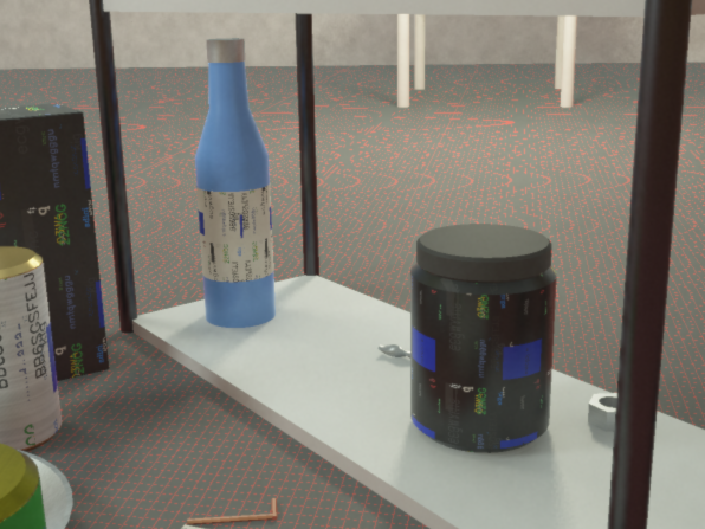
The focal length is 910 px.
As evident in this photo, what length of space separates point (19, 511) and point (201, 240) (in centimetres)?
46.0

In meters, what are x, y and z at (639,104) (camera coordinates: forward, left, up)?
(0.328, -0.103, 0.057)

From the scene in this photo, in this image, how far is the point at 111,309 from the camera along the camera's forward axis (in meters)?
0.830

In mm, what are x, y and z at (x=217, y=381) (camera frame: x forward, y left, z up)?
(662, 99, -86)

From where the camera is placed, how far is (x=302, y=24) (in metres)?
0.812

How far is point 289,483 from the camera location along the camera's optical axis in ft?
1.752

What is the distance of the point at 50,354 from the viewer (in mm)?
578

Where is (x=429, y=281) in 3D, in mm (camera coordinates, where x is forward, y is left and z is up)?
(527, -45, -10)

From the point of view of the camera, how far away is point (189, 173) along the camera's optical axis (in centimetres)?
144.4

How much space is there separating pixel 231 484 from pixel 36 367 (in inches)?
5.74

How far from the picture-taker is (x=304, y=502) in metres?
0.514

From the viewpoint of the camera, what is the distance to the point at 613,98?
2235mm

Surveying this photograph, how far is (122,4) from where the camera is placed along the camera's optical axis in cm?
66.7

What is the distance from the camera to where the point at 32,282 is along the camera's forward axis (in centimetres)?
55.3

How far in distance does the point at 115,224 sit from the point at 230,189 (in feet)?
0.350
